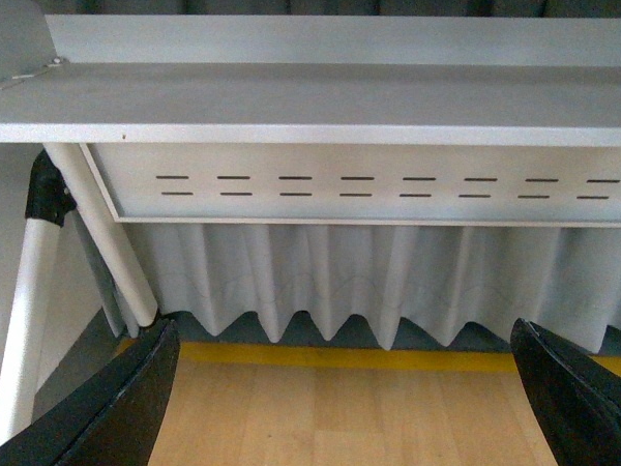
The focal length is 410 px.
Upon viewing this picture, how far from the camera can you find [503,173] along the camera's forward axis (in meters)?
0.595

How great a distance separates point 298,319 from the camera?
836 mm

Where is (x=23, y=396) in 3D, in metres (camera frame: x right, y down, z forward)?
(-0.324, 0.184, 0.453)

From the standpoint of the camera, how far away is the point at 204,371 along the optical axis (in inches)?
30.39

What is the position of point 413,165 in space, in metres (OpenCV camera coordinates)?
(0.143, -0.094, 0.577)

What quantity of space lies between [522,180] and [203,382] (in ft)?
2.073

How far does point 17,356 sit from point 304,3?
54.3cm

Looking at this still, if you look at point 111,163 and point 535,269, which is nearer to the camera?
point 111,163

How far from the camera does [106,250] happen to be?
0.611 metres

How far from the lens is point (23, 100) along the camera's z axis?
0.413 metres

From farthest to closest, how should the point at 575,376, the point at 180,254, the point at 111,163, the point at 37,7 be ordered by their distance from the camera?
1. the point at 180,254
2. the point at 111,163
3. the point at 37,7
4. the point at 575,376

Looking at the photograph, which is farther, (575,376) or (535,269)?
(535,269)

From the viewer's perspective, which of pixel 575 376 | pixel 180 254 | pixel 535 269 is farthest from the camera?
pixel 180 254

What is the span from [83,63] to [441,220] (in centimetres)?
54.1

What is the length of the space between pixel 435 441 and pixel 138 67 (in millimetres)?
703

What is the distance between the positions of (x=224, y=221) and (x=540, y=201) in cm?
48.2

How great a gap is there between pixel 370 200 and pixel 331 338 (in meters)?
0.336

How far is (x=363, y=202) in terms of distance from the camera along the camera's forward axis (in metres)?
0.627

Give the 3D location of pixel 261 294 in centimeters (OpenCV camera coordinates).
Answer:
(-8.9, 11.1, 74.2)

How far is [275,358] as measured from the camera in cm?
80.0

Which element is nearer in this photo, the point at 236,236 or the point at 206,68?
the point at 206,68

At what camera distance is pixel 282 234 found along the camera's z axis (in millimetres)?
701

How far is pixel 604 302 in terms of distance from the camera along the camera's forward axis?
0.627 metres
